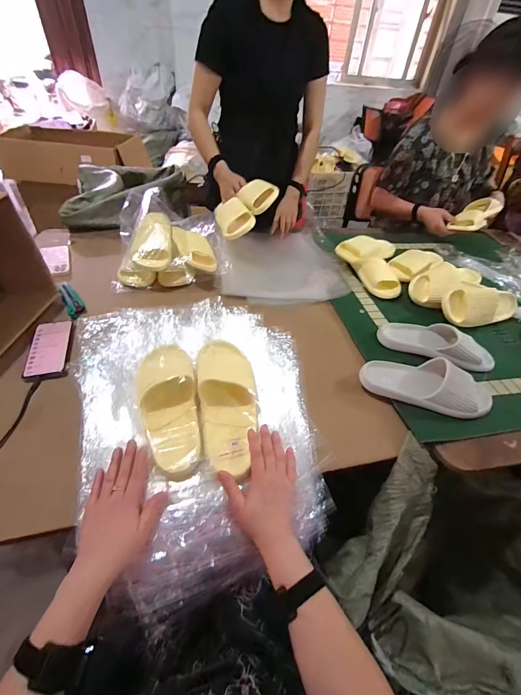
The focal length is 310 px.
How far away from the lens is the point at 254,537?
0.45 metres

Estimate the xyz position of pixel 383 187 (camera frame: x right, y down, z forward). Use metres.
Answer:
(0.553, -0.717, 1.393)

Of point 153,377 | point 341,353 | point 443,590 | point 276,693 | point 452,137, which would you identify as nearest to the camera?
point 276,693

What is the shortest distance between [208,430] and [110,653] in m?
0.30

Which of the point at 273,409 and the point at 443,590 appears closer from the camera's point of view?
the point at 273,409

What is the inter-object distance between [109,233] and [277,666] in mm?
1225

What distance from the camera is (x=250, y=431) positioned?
533mm

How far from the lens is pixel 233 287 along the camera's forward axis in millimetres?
888

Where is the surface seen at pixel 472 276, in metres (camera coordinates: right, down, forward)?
(0.739, -0.246, 1.081)

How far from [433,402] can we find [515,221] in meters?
1.77

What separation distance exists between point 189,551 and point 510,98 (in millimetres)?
1776

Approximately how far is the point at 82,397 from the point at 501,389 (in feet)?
2.95

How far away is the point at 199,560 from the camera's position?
45.3 centimetres

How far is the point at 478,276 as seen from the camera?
1.08m

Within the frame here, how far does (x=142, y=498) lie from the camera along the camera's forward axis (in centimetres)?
46.5

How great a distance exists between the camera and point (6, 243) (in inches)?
26.85

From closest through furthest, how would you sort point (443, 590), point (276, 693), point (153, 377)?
point (276, 693) < point (153, 377) < point (443, 590)

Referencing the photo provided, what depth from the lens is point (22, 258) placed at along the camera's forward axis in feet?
2.36

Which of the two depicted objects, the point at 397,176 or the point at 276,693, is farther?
the point at 397,176

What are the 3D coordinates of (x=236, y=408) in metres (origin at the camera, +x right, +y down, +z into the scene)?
(-0.045, 0.113, 0.568)

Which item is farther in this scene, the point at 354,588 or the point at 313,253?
the point at 313,253

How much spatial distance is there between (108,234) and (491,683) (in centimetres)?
148.7

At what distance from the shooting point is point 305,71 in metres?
1.01
